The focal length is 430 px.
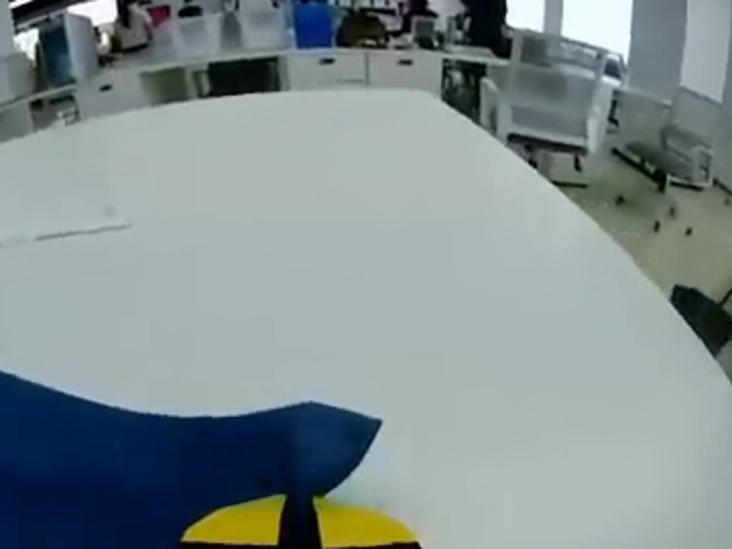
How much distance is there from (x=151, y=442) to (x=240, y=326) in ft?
0.31

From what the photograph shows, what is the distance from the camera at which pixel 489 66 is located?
2182 millimetres

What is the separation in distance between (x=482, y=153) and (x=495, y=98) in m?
1.54

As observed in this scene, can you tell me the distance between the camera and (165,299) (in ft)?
0.85

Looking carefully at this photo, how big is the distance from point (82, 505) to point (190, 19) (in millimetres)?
2343

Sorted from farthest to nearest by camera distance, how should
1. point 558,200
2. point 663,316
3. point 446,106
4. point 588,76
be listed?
point 588,76 → point 446,106 → point 558,200 → point 663,316

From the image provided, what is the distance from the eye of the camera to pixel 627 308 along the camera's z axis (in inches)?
10.76

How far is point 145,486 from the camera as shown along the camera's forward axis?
0.14 metres

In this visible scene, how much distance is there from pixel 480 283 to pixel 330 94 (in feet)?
2.22

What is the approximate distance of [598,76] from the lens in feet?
5.47

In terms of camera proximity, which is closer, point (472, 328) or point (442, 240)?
point (472, 328)

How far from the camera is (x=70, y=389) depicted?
189 millimetres

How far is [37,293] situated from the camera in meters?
0.26

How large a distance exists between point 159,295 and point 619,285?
0.34 meters

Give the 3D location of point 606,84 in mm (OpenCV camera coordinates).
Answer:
(1341, -1043, 1911)

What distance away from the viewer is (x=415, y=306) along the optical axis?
26.4cm

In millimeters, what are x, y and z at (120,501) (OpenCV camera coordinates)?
(-95, 90, 133)

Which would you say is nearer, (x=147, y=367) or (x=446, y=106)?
(x=147, y=367)

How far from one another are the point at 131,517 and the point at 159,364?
0.10 m

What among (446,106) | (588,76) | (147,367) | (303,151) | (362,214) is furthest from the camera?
(588,76)

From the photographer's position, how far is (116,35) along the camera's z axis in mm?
3439

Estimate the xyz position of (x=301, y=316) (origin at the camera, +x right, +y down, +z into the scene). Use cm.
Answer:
(-3.8, 2.5, 25.2)

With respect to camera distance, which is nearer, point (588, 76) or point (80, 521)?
point (80, 521)
